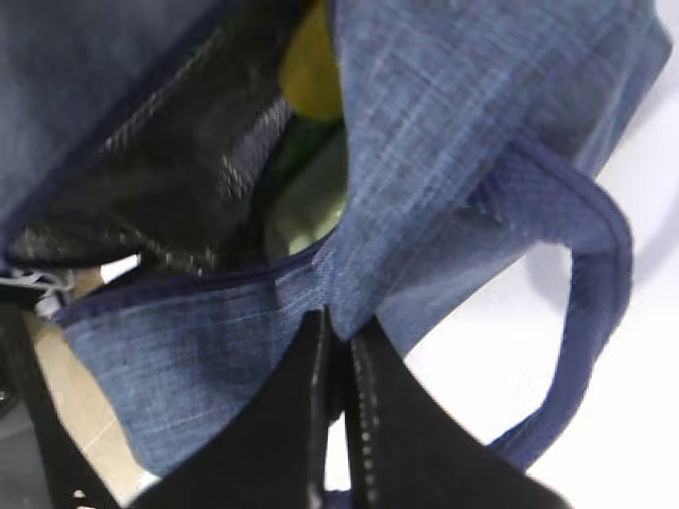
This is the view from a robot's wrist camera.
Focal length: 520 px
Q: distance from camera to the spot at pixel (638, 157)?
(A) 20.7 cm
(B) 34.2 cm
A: A
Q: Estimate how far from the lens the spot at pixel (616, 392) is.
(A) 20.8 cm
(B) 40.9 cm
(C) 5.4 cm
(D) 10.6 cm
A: A
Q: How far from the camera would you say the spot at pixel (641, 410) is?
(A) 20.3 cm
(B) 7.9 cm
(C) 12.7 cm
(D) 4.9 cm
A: A
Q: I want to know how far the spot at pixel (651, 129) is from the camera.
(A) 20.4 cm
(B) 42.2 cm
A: A
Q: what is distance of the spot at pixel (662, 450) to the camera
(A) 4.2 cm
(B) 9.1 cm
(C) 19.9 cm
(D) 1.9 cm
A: C
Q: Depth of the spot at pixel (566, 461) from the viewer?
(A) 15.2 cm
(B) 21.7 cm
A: B
